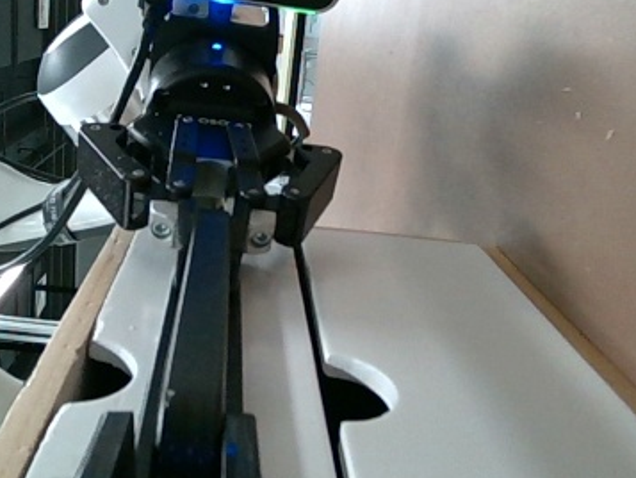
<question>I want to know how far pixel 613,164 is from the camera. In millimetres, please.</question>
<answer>292 millimeters</answer>
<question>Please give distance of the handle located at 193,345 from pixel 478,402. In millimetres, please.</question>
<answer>103 millimeters</answer>
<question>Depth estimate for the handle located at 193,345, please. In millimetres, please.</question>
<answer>168 millimeters</answer>
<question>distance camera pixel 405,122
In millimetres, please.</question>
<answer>637 millimeters</answer>
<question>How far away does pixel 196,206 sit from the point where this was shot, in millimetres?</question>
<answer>264 millimeters</answer>
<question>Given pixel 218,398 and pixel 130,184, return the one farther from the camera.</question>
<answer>Pixel 130,184</answer>
